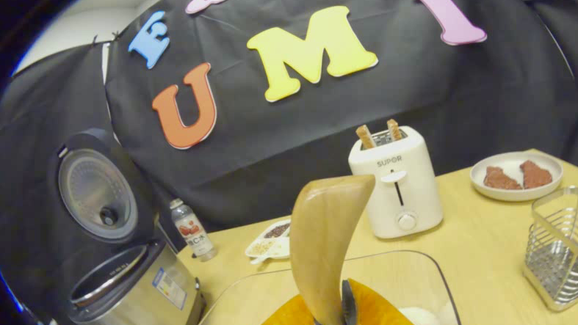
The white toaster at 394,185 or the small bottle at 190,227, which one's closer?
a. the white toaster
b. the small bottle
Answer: a. the white toaster
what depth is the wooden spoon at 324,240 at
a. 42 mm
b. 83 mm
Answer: b. 83 mm
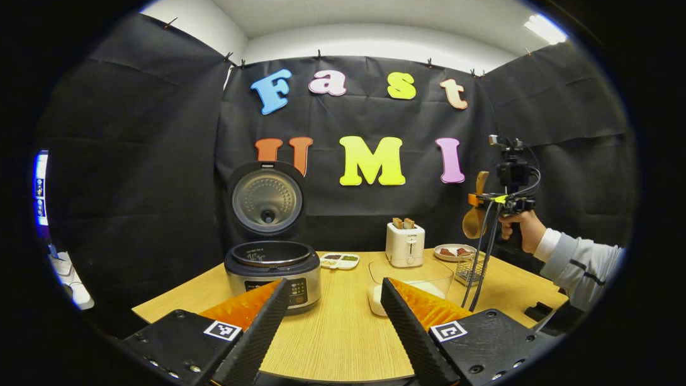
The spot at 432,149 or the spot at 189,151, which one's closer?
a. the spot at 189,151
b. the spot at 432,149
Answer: a. the spot at 189,151
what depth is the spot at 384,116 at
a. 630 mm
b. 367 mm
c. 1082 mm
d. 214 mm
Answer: c. 1082 mm
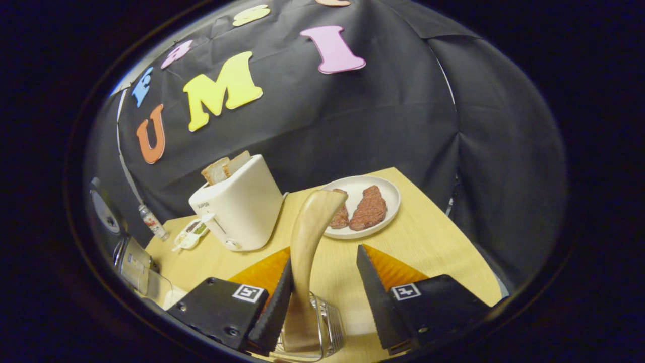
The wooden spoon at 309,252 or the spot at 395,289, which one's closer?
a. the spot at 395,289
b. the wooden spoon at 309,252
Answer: a. the spot at 395,289
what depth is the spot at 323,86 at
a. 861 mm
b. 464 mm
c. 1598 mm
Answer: b. 464 mm
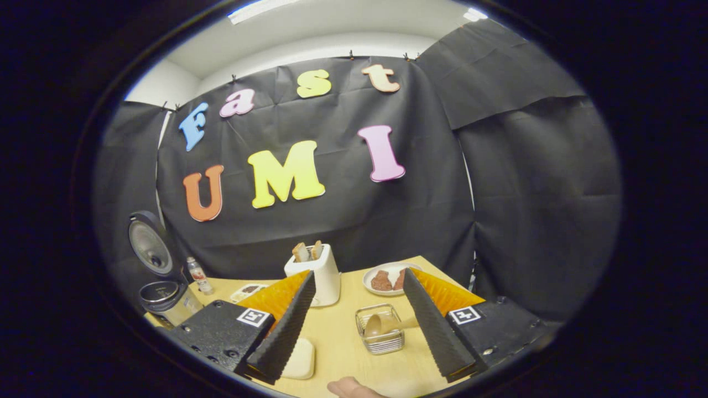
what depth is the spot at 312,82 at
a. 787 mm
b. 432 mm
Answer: a. 787 mm
